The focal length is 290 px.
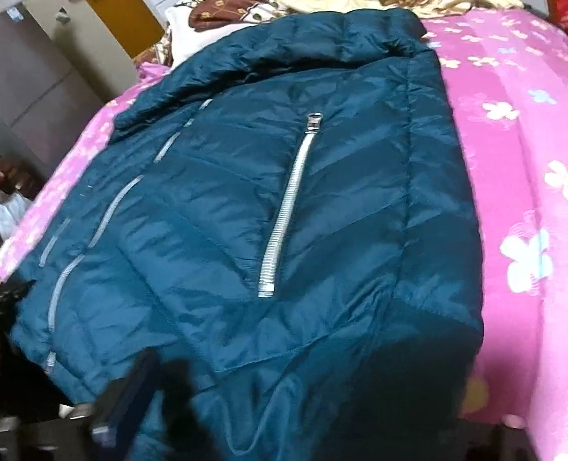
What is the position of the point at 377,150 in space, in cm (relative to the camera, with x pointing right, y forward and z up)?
(6.4, 18.6, 5.6)

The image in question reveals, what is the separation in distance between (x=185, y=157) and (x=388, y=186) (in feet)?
0.609

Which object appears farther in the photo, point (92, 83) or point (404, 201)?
point (92, 83)

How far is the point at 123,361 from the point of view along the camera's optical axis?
6.01 inches

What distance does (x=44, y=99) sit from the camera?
1050mm

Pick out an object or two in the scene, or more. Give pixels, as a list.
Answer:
- grey cabinet (17,79)

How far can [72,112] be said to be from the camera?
1.243 meters

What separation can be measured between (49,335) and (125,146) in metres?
0.317

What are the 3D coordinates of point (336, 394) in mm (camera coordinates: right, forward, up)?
(24, 106, -67)

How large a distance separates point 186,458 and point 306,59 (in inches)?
15.99

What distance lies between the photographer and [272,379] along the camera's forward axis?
0.123m

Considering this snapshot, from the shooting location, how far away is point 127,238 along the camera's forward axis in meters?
0.219

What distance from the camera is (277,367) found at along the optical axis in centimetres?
12.7

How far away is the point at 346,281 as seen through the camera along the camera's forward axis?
0.144 meters

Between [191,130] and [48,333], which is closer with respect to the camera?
[48,333]

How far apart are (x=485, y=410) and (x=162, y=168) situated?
0.306m

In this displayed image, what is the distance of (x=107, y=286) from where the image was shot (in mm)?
195

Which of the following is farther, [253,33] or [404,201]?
[253,33]
